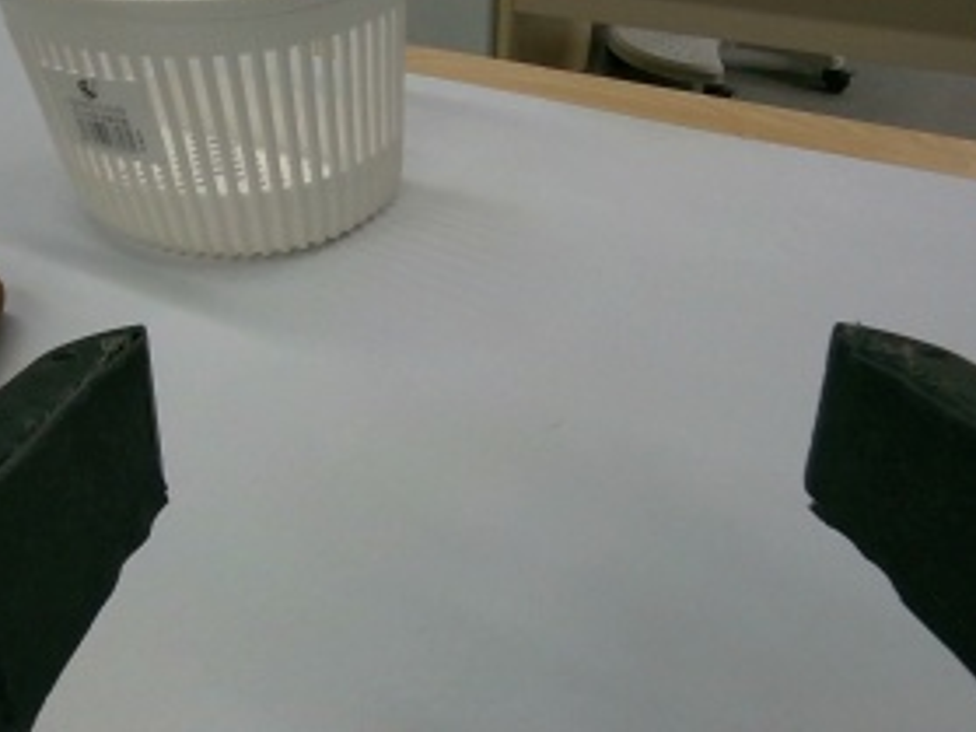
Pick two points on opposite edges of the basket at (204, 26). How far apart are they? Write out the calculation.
Real size ≈ 13.3 cm
Edges: (29, 73), (400, 73)
Size in pixels = 400 - 29 = 371 px
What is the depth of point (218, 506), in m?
0.203
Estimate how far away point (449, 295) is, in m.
0.274
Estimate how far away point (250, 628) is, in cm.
17.5
